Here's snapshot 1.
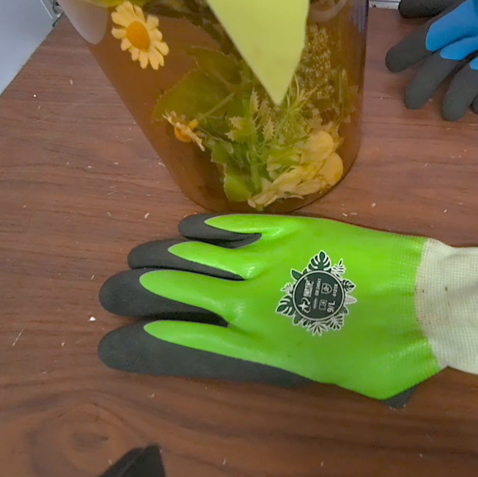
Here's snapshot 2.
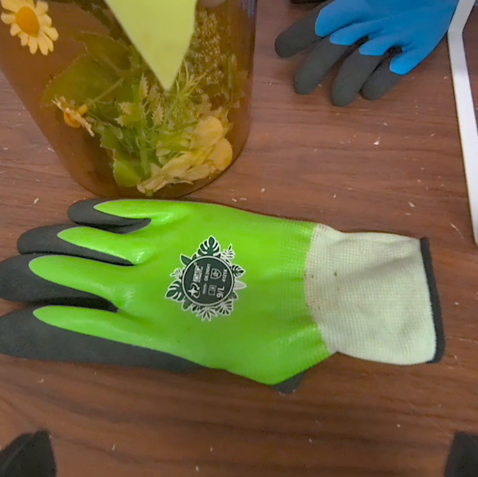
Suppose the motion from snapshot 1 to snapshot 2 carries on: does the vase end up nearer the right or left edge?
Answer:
Left.
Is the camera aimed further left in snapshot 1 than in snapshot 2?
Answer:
Yes.
